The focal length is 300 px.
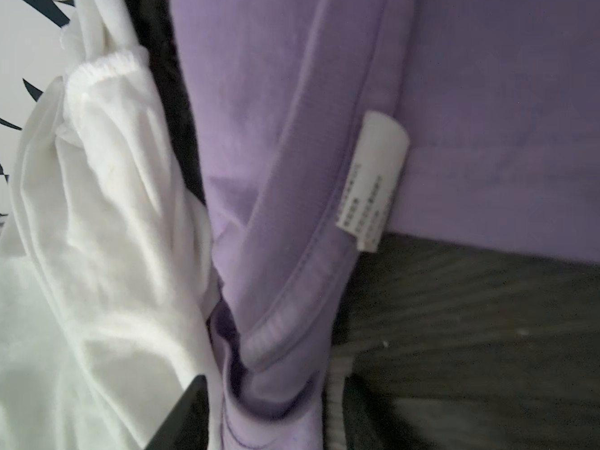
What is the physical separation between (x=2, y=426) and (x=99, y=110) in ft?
0.461

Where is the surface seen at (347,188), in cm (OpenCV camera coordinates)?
(1.0, -0.8, 6.8)

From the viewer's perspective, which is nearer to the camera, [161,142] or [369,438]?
[369,438]

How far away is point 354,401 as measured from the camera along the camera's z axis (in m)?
0.091

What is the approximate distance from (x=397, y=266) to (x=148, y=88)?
0.343 ft

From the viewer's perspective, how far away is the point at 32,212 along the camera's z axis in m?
0.138

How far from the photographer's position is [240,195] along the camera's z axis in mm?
80

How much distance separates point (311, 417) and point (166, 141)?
0.106 meters

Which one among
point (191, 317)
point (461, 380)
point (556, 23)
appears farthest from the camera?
point (191, 317)

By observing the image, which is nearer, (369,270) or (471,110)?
(471,110)

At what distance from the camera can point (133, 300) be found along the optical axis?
103mm

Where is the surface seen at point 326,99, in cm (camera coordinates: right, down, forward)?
(0.5, -2.4, 6.2)

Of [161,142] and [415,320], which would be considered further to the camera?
[161,142]

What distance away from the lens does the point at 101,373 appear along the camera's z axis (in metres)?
0.105

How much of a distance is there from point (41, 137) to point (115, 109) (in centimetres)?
10.0

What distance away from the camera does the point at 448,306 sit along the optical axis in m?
0.072

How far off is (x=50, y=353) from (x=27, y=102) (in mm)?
348

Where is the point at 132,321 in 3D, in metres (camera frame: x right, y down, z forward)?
(-0.059, 0.032, 0.103)

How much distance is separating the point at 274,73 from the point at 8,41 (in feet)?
1.220

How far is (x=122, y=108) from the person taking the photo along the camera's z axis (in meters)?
0.106

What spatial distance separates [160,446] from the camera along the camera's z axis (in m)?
0.062

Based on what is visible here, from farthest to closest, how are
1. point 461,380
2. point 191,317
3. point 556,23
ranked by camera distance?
1. point 191,317
2. point 461,380
3. point 556,23

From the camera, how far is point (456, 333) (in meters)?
0.072
